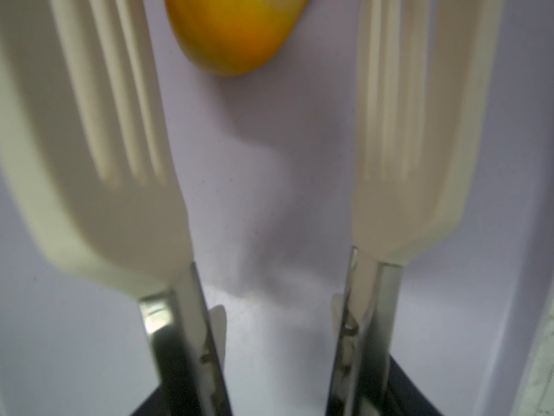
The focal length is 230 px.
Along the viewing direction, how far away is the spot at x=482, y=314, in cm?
Maybe 11.4 cm.
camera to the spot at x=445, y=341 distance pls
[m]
Approximately 0.118 m.
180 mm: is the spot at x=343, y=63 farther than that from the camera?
no
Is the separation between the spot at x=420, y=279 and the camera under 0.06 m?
no
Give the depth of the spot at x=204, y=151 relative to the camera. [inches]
That's 3.7 in.
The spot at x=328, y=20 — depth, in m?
About 0.083 m from the camera.
